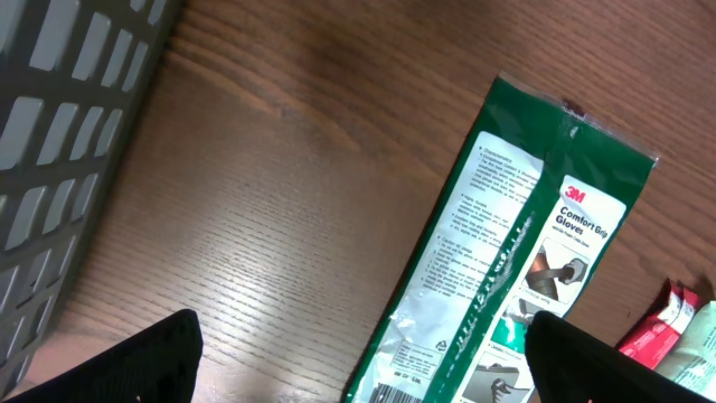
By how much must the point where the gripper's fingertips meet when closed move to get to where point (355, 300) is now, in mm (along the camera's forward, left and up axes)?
(168, 3, -37)

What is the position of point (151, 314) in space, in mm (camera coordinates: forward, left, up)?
(248, 144, -77)

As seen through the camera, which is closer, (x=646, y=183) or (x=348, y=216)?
(x=348, y=216)

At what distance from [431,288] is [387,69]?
0.154m

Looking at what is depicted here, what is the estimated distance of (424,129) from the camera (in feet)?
0.828

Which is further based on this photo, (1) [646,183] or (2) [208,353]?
(1) [646,183]

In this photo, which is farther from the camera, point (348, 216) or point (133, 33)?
point (348, 216)

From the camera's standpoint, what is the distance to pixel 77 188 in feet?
0.576

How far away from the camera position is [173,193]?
23.9 cm

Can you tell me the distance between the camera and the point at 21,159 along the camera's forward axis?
0.125 metres

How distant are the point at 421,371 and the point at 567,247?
0.138m

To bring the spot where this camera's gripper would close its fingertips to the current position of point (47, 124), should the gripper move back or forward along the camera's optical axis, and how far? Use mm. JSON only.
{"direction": "forward", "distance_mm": 37}

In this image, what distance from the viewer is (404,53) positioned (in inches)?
9.62

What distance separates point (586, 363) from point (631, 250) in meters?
0.279

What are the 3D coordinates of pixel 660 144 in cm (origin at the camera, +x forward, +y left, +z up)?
(27.5, -23.0, 4.4)

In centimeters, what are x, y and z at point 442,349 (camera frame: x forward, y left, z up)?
(26.3, -5.9, -10.7)

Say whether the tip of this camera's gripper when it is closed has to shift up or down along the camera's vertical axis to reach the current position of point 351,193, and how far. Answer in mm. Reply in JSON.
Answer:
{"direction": "up", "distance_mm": 40}

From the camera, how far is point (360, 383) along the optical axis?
0.262m

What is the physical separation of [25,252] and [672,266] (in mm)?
419

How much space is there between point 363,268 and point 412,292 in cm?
3.9

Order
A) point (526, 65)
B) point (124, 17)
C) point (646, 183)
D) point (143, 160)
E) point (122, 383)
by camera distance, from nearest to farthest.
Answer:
1. point (122, 383)
2. point (124, 17)
3. point (143, 160)
4. point (526, 65)
5. point (646, 183)

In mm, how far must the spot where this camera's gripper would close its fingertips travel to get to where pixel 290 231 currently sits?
164

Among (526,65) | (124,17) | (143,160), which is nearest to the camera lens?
(124,17)

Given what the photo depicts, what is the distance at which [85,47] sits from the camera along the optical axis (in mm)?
139

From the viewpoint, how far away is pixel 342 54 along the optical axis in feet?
0.787

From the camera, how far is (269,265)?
253 millimetres

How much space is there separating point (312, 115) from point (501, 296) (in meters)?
0.184
